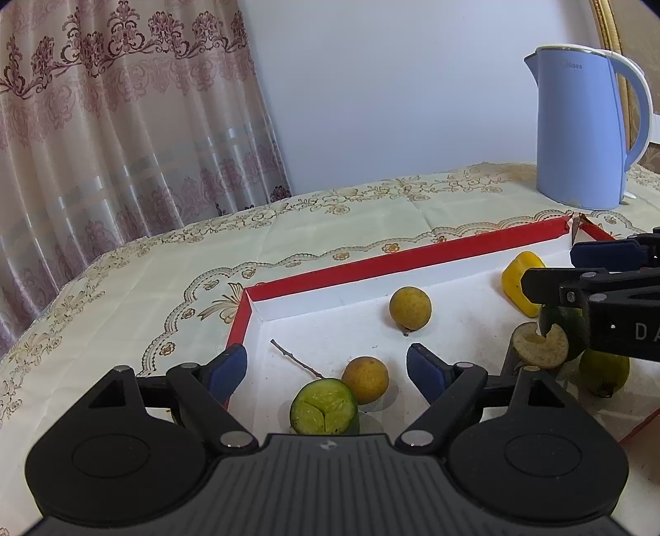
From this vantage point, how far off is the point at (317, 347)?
0.213 metres

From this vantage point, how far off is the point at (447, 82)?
0.822 metres

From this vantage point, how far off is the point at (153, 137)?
0.737 metres

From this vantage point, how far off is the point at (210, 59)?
0.856 metres

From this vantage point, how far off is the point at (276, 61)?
0.970 metres

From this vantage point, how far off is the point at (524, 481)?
0.040 metres

